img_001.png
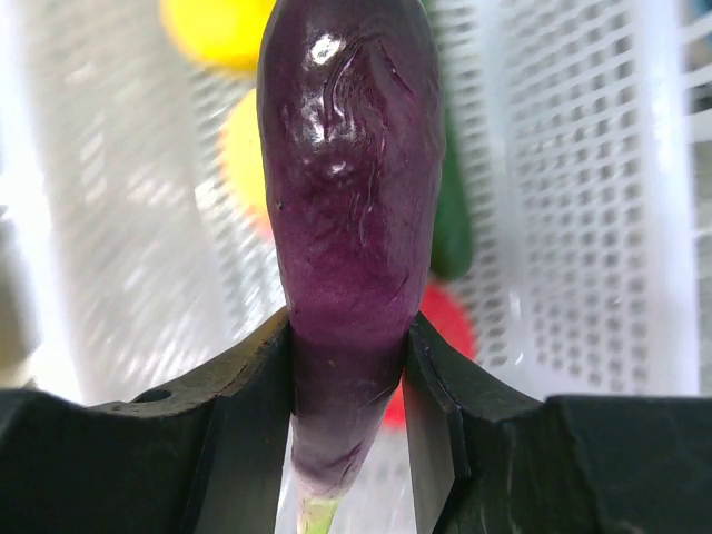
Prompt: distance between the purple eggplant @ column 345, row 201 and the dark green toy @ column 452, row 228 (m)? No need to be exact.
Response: 0.15

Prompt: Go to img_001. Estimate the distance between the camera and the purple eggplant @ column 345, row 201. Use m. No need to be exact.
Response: 0.09

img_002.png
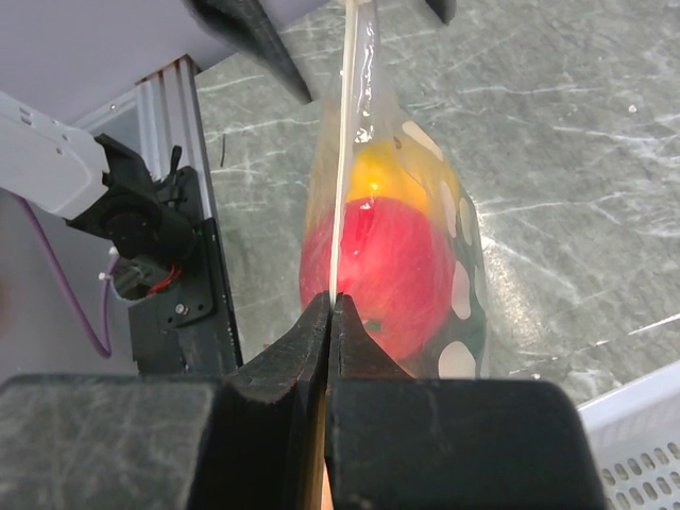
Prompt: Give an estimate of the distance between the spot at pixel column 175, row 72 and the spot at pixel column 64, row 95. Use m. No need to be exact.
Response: 0.17

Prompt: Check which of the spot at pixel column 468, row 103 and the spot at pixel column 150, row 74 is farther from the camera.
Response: spot at pixel column 150, row 74

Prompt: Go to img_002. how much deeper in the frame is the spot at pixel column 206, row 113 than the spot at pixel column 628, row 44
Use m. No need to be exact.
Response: 0.16

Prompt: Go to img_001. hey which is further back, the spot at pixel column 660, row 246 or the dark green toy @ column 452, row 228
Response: dark green toy @ column 452, row 228

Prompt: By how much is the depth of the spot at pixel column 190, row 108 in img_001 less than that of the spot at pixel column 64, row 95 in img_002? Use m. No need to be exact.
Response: 0.34

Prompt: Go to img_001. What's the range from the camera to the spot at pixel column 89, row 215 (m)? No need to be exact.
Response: 0.27

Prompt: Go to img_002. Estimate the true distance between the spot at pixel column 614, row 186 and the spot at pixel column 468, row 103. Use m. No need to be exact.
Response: 0.16

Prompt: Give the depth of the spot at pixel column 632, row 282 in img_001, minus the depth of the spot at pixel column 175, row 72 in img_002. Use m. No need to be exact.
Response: -0.41

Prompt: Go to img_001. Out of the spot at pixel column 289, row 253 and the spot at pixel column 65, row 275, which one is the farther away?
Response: spot at pixel column 65, row 275

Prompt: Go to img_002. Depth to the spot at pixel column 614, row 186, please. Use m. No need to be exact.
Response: 0.36

